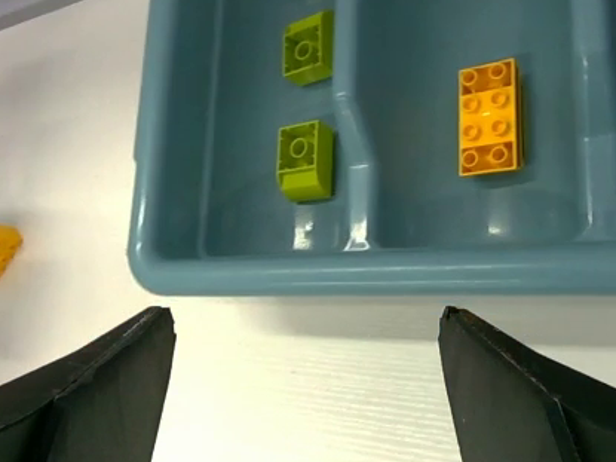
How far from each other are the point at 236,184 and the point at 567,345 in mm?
225

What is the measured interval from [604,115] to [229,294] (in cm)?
20.1

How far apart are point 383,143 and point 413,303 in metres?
0.10

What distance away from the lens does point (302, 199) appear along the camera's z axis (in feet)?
1.27

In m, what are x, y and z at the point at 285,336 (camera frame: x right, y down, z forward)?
(-0.015, 0.070, 0.390)

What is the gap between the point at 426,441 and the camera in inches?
12.99

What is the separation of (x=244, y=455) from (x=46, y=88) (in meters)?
0.42

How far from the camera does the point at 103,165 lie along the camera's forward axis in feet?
1.70

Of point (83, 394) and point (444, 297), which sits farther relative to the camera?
point (444, 297)

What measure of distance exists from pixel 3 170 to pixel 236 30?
33.3 centimetres

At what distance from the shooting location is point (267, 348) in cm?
39.5

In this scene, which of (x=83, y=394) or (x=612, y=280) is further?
(x=612, y=280)

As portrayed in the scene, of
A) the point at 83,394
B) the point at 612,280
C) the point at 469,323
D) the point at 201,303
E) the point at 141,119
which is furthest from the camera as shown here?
the point at 201,303

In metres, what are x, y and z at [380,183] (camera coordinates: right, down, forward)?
(0.040, -0.026, 0.322)

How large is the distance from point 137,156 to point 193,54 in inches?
3.10

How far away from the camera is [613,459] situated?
6.3 centimetres

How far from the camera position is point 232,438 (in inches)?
15.61

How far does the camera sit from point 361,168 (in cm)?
32.1

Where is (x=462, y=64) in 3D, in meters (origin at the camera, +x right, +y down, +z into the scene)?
(0.093, -0.100, 0.352)

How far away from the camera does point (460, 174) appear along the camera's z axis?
0.33m

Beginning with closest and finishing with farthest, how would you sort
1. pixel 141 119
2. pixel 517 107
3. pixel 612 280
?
pixel 612 280, pixel 517 107, pixel 141 119

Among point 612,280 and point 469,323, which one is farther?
point 612,280

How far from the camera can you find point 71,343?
49.6 cm
